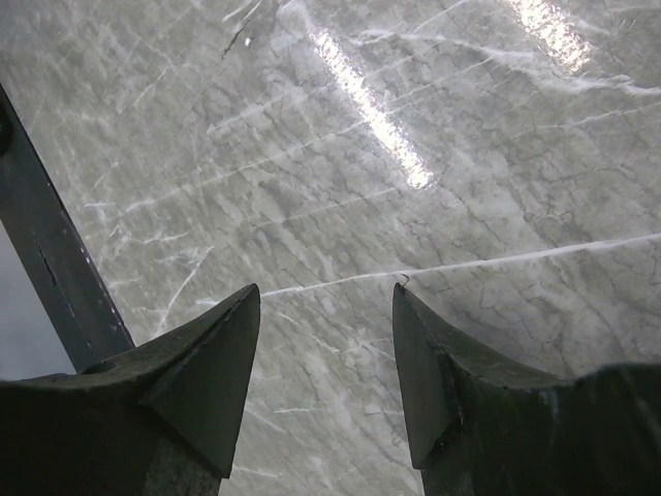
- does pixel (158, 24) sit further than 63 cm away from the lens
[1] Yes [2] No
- [2]
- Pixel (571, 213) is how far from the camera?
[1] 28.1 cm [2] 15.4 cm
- [2]
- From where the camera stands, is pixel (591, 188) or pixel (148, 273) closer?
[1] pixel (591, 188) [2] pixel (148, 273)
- [1]
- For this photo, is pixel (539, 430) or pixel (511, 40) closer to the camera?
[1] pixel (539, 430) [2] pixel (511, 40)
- [1]
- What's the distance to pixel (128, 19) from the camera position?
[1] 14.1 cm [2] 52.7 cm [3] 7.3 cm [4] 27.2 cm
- [4]
